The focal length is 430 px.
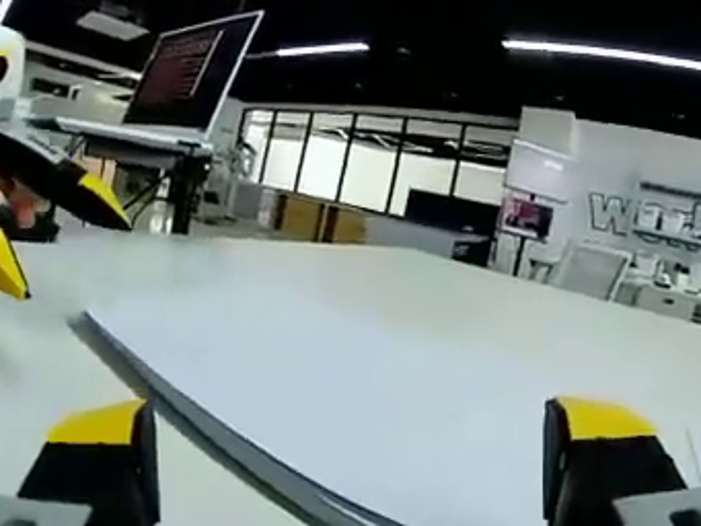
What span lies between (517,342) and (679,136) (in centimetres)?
526.2

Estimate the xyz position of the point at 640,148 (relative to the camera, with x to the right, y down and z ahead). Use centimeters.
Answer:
(346.1, -127.0, 418.7)

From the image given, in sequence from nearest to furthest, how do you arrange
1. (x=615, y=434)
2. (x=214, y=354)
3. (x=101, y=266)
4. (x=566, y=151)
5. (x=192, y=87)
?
(x=615, y=434)
(x=214, y=354)
(x=101, y=266)
(x=192, y=87)
(x=566, y=151)

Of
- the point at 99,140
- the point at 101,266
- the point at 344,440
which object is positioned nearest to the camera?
the point at 344,440

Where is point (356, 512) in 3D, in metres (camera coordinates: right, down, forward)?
(0.002, 0.086, 0.132)

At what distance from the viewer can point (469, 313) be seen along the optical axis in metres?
0.558

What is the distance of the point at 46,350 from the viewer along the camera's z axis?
20.0 cm

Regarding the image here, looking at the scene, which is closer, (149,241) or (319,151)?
(149,241)

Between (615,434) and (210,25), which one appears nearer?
(615,434)

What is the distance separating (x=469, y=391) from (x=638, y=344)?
43.9 centimetres

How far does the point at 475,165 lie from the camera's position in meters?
5.466

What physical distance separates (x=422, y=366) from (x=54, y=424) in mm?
240

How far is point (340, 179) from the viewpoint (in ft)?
19.000

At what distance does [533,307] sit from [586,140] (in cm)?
493.5

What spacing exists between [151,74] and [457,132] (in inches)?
205.99

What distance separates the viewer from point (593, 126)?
4556mm

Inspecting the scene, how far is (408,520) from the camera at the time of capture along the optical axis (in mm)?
127

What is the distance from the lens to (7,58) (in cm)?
17.8

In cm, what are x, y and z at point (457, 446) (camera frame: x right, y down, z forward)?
(5.1, 8.9, 19.1)

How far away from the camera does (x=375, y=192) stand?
5743 mm

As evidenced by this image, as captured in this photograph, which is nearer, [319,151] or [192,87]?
[192,87]

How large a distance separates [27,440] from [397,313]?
0.404m

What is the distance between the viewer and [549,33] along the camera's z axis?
10.255 ft
